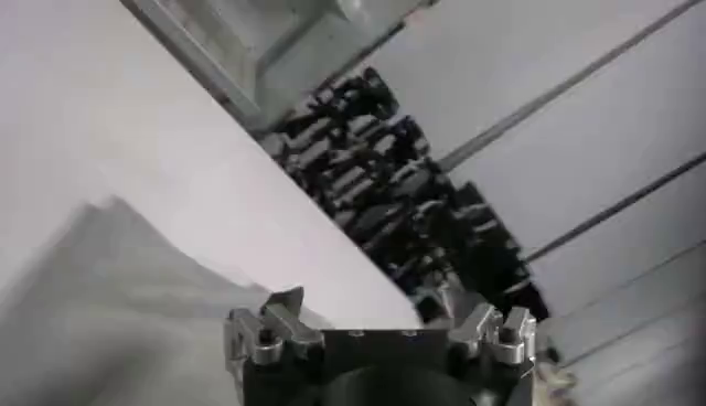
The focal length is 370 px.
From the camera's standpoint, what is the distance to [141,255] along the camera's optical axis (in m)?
0.272

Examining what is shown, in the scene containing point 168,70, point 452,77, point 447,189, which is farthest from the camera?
point 452,77

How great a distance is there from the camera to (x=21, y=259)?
19.9cm

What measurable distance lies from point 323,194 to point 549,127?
1.490 meters

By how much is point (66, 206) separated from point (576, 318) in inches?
153.85

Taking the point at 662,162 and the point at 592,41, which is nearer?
the point at 592,41

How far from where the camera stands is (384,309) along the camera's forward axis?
70.9 centimetres

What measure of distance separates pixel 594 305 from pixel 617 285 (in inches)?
11.16

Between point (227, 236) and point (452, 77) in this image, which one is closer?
point (227, 236)

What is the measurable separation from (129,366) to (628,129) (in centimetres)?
276.1

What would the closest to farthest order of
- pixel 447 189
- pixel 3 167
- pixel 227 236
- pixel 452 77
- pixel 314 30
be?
1. pixel 3 167
2. pixel 227 236
3. pixel 314 30
4. pixel 447 189
5. pixel 452 77

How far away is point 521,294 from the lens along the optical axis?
2.059 meters

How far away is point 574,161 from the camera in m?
2.276

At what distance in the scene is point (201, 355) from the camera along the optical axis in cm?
26.4

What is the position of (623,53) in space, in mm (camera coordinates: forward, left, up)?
(1891, -1413, 808)

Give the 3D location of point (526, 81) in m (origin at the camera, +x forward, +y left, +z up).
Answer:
(1.854, -0.884, 0.648)

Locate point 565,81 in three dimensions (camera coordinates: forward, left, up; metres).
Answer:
(1.912, -1.118, 0.670)

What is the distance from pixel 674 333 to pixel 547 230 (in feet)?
6.397

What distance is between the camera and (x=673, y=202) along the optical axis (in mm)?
2715

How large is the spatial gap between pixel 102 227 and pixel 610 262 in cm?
364.8

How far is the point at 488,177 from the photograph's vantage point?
218.4 cm

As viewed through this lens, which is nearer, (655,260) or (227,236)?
(227,236)

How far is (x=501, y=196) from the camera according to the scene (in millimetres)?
2316
